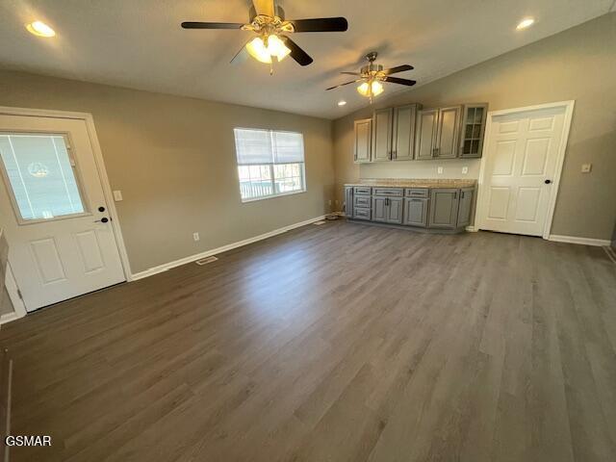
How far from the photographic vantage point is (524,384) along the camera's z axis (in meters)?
1.57

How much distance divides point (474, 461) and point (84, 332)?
10.3 ft

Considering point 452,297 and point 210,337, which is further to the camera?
point 452,297

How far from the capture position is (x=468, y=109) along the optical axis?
14.0 feet

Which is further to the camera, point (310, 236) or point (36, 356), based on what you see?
point (310, 236)

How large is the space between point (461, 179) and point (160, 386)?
552 centimetres

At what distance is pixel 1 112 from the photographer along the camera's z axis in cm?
232

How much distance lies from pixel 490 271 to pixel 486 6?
3056 mm

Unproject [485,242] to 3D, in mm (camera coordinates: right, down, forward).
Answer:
(3039, 189, 4184)

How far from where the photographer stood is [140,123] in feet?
10.4

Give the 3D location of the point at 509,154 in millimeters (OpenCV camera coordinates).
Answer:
(3554, -1349, 4309)

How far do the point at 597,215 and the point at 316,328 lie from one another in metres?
4.69

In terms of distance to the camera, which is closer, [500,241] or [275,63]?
[275,63]

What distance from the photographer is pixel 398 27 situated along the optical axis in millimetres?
2830

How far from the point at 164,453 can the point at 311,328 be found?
4.05 feet

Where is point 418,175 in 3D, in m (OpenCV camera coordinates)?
(2.38, -1.20, 5.29)

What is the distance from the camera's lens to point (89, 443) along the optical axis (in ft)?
4.40

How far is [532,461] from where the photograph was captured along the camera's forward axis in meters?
1.17

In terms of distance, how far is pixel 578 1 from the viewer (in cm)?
290

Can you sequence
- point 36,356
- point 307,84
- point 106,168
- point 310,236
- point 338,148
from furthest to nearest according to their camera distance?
1. point 338,148
2. point 310,236
3. point 307,84
4. point 106,168
5. point 36,356

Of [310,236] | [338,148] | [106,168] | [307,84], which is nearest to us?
[106,168]

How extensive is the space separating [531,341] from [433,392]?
1054 millimetres

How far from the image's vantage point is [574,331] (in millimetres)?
2010
